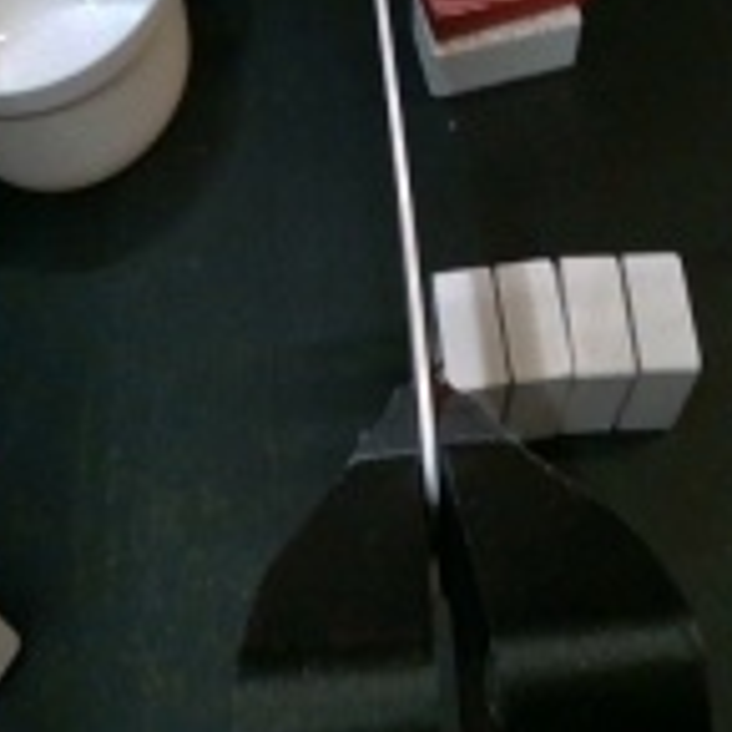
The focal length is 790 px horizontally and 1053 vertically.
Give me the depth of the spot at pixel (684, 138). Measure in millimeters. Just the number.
355
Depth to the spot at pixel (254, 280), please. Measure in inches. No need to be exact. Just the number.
13
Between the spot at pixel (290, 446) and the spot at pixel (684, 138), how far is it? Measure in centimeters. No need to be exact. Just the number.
21
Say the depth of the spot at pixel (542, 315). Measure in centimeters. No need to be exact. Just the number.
26
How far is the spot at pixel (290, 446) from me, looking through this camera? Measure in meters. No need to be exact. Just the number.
0.31
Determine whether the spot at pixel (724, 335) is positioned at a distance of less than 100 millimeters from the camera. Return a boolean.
False
